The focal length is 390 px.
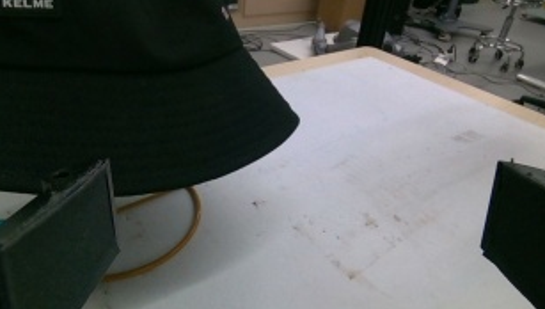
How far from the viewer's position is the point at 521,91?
8.308ft

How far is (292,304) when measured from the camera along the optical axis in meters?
0.302

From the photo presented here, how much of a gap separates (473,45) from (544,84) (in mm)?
704

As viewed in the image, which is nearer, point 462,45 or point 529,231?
point 529,231

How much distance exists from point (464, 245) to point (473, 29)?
11.687 ft

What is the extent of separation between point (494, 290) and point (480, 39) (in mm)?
3278

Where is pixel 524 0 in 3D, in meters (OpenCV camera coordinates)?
(1.851, -1.129, 2.863)

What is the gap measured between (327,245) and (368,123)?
0.873 ft

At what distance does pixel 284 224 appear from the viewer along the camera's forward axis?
37.7cm

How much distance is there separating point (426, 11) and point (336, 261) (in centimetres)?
385.8

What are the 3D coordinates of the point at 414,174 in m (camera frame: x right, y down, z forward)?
(0.171, 0.025, 0.469)

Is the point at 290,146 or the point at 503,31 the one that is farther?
the point at 503,31

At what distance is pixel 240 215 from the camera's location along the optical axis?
0.380m

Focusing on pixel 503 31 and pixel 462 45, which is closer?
pixel 503 31

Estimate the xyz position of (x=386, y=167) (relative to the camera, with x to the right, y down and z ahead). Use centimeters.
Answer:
(13.9, 1.6, 47.8)

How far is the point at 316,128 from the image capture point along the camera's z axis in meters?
0.543

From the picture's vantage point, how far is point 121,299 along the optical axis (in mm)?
290

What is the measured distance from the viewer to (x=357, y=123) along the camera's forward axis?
1.866ft

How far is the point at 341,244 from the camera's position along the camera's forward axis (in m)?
0.362

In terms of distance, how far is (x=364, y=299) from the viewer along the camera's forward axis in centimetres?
31.4

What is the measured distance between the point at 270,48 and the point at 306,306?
256.7cm

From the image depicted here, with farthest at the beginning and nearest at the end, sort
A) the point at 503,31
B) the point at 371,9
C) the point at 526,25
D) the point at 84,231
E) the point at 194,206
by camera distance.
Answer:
the point at 526,25 → the point at 503,31 → the point at 371,9 → the point at 194,206 → the point at 84,231

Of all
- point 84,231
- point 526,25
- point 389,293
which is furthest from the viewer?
point 526,25
